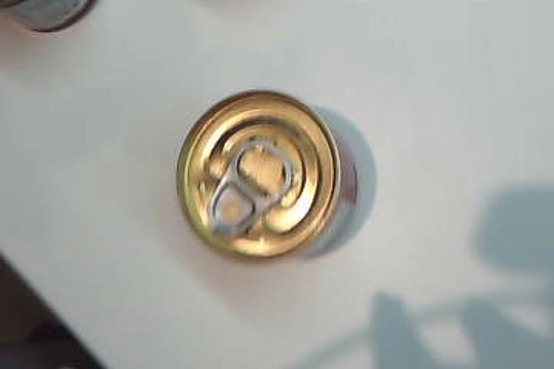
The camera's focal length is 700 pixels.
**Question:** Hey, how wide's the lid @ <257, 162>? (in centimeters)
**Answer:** About 5.3 centimeters across.

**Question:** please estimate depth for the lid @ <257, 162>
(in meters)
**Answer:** It's about 0.227 meters away.

